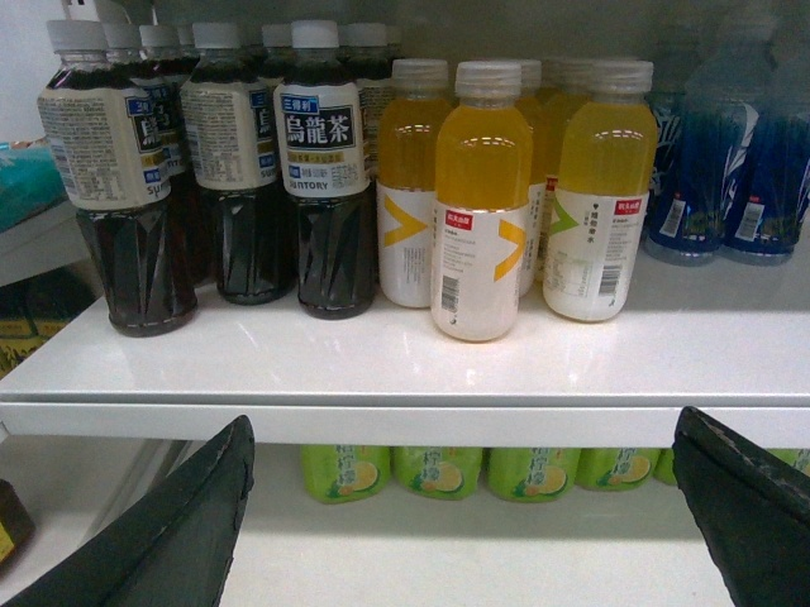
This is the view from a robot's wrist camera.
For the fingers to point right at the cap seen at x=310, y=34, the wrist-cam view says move up.
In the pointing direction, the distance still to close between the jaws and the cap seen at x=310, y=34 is 30 cm.
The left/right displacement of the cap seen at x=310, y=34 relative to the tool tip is 8 cm to the left.
